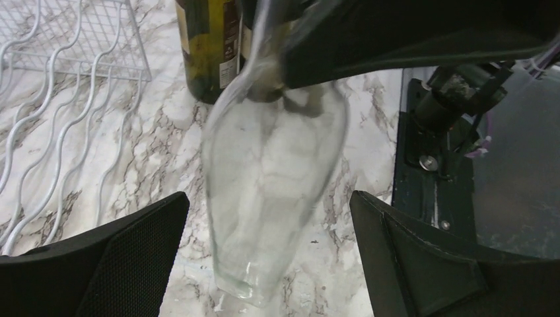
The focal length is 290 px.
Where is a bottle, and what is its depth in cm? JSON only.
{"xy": [207, 16], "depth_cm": 31.3}
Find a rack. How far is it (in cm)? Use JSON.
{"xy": [70, 42], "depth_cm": 44.4}
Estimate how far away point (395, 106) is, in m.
0.501
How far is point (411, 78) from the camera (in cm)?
54.4
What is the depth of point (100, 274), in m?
0.077
